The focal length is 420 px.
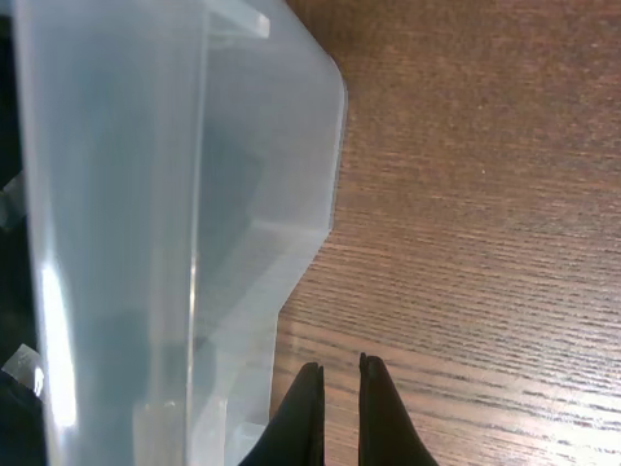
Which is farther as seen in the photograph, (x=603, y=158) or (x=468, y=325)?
(x=468, y=325)

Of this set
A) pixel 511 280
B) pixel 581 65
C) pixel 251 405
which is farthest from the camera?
pixel 251 405

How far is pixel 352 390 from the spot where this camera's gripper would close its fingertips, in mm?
102

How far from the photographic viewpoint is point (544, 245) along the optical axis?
15.1 cm

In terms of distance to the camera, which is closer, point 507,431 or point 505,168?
point 505,168

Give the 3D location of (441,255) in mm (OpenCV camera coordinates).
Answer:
(52, 9, 164)

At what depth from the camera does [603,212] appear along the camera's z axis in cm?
14.3

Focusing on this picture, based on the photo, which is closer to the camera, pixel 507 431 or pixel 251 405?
pixel 507 431

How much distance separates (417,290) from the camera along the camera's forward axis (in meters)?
0.170

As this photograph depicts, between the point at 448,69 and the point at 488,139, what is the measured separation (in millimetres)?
29

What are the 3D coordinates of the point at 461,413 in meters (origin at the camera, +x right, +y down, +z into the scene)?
(0.064, 0.077, 0.175)

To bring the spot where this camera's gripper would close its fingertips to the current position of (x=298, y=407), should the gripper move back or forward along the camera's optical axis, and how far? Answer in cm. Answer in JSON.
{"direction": "back", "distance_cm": 2.3}

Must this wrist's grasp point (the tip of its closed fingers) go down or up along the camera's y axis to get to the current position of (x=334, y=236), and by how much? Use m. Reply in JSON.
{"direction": "up", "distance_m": 0.033}

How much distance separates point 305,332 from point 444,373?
0.203 feet

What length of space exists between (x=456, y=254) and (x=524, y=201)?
0.031 m

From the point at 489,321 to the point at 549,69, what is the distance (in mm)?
95

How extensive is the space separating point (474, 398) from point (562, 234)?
7.6 cm

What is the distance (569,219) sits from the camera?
0.482ft

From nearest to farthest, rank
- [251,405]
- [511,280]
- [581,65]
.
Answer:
[581,65] < [511,280] < [251,405]

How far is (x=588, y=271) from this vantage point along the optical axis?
0.149m

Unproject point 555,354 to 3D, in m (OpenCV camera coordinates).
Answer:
(0.095, 0.047, 0.159)

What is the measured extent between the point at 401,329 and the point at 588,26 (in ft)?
0.418

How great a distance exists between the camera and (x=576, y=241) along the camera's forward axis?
0.148 meters

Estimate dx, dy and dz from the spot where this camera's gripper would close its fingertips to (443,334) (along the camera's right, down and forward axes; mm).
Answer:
(51, 7, 76)

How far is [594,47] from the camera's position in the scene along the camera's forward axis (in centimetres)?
13.3

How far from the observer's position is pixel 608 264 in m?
0.146

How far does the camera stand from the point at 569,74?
137mm
